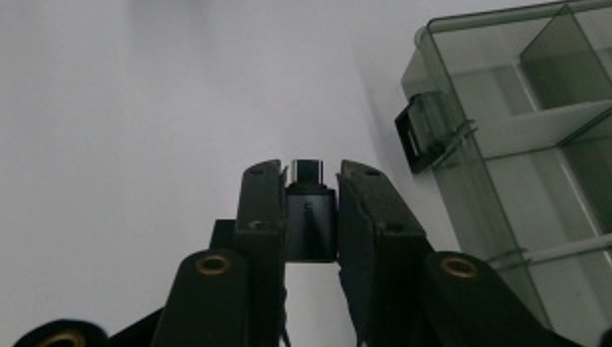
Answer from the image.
Find the distance between the spot at (405, 6) and the camera. A rough figure will do. Spell it out.

twenty-four centimetres

How far from the camera would you say the spot at (557, 148) is? A rough figure will do. Spell it out.

twenty-one centimetres

How far off is the spot at (220, 130) from whoever took this picture? A rough figure will do. Spell it out.

twenty centimetres

What is the Euclidean distance between the spot at (455, 156) and the spot at (557, 148)? A rough figure will do. Spell it out.

seven centimetres

